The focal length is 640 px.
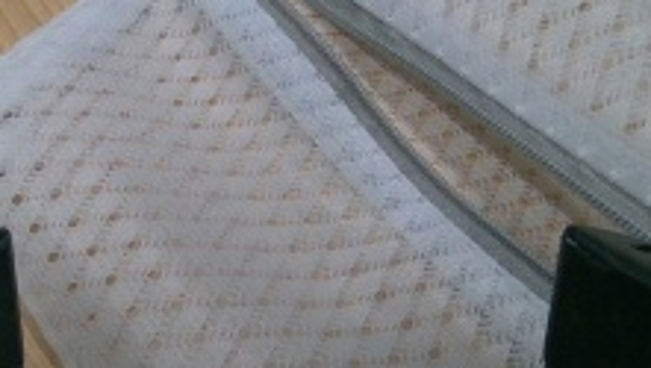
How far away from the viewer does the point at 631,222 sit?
133 millimetres

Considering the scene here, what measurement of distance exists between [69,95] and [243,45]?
4.0 cm

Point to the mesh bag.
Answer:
(266, 269)

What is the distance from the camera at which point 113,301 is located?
11.6cm

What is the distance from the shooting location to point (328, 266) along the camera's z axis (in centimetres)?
12.6

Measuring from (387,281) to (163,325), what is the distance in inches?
1.72

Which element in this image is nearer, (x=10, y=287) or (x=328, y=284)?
(x=10, y=287)

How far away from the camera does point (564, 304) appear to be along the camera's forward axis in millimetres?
94

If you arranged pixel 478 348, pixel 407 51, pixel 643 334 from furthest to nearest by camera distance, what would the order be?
pixel 407 51 > pixel 478 348 > pixel 643 334

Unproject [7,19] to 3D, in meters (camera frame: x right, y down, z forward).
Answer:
(-0.075, -0.039, 0.143)

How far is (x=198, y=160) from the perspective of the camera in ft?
0.435

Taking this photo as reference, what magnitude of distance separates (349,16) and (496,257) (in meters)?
0.063

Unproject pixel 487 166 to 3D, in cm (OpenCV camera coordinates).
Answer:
(3.3, -0.3, 14.1)

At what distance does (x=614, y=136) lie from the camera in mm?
136

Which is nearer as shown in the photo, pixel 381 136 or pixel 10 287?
pixel 10 287

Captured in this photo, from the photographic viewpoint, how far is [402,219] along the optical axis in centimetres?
13.3

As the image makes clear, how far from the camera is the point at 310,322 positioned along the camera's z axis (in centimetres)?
12.1
